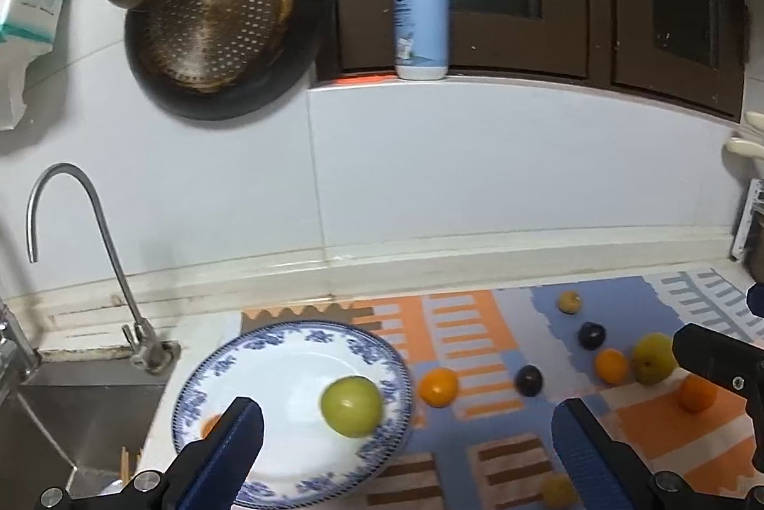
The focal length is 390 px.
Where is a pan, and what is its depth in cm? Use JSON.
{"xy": [214, 53], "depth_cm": 27.5}
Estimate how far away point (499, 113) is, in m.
0.390
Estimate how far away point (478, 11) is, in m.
0.383
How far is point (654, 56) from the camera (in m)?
0.416
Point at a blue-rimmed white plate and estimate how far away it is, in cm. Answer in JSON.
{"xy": [280, 363], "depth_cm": 36.3}
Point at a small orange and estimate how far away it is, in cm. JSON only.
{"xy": [437, 389], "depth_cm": 30.8}
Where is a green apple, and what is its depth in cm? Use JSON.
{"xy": [350, 403], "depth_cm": 27.2}
